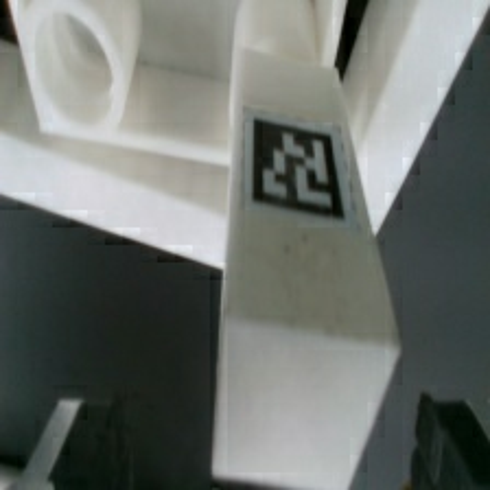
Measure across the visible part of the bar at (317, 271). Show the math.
Real span ≈ 3.0 cm
Edges: (226, 267), (384, 275)
Apparent span = sqrt((384 - 226)^2 + (275 - 267)^2) = 158 px
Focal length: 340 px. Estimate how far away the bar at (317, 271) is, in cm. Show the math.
Distance from the camera = focal length * real span / apparent span = 340 * 3.0 / 158 = 6.5 cm
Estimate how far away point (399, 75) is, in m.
0.113
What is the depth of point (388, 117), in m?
0.121
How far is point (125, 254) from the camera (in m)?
0.200
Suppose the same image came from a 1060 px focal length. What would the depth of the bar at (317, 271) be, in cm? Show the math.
Distance from the camera = focal length * real span / apparent span = 1060 * 3.0 / 158 = 20.1 cm
